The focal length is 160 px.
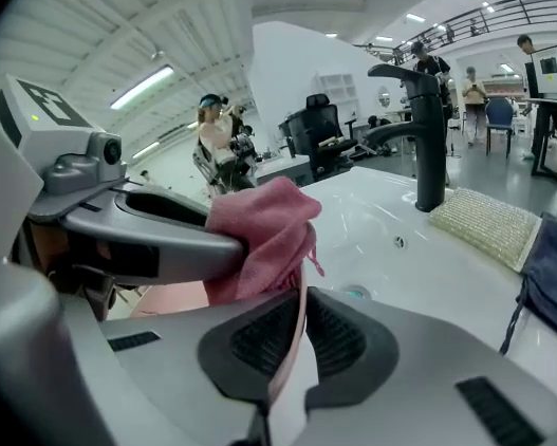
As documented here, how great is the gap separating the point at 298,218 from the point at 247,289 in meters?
0.055

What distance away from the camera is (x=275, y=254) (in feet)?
0.328

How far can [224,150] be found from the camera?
4.665 ft

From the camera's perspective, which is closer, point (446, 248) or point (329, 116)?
point (446, 248)

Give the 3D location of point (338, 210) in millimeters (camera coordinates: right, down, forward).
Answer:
(118, -23, 300)

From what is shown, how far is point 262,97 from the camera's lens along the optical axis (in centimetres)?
244.3

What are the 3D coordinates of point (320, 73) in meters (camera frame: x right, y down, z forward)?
(0.794, -3.188, 2.511)

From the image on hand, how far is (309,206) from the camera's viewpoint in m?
0.121

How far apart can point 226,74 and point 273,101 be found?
51.74 inches

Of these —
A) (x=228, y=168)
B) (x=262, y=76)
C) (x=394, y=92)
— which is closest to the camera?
(x=228, y=168)

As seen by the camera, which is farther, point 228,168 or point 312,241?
point 228,168

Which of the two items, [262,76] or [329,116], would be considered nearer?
[329,116]

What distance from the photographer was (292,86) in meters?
2.507

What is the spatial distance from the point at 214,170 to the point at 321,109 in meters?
1.705

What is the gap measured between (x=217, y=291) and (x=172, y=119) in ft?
17.338

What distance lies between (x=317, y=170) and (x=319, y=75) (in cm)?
241.2

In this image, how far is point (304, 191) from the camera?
0.430 metres

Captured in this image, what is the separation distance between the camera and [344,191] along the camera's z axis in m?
0.348

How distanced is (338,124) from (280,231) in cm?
246.8

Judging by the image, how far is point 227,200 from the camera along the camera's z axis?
0.350 ft

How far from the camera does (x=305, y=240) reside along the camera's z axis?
10.8 cm

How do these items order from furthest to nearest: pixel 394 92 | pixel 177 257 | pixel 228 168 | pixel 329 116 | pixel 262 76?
pixel 394 92 > pixel 262 76 > pixel 329 116 > pixel 228 168 > pixel 177 257

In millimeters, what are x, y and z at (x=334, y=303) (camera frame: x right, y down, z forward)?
(30, 45, 81)
